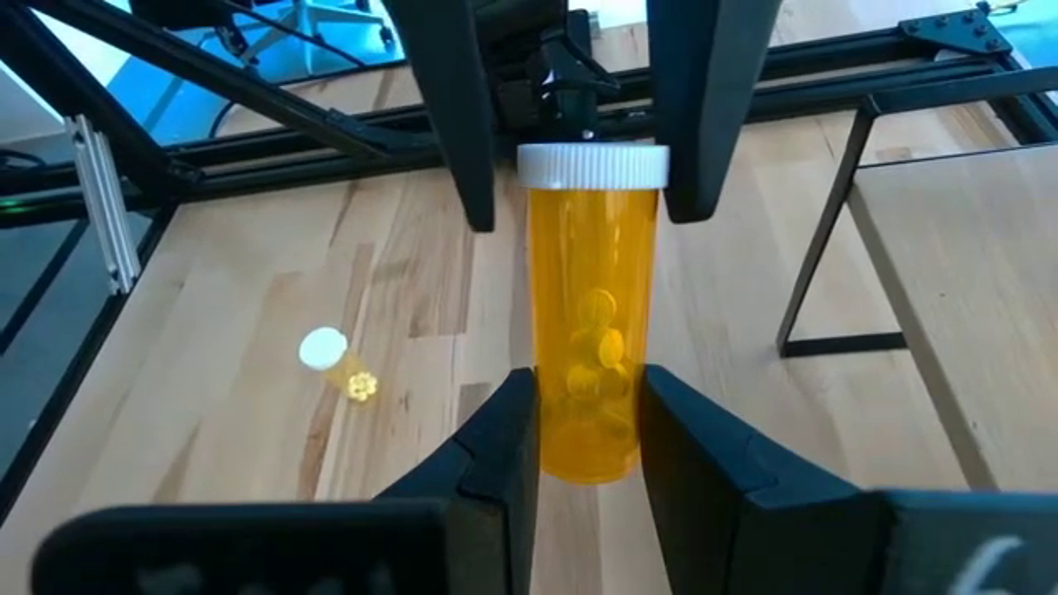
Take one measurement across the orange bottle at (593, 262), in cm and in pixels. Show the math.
Actual span ≈ 6.1 cm
Opposite edges: (593, 142), (593, 485)
Span in pixels = 485 - 142 = 343 px
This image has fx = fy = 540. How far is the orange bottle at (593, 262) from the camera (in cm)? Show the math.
Distance = focal length * actual span / span in pixels = 540 * 6.1 / 343 = 9.6 cm
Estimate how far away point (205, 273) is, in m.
0.463
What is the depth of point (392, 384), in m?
0.367
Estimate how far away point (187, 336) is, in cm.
42.5
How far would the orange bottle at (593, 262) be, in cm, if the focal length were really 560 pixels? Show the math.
Distance = focal length * actual span / span in pixels = 560 * 6.1 / 343 = 10.0 cm
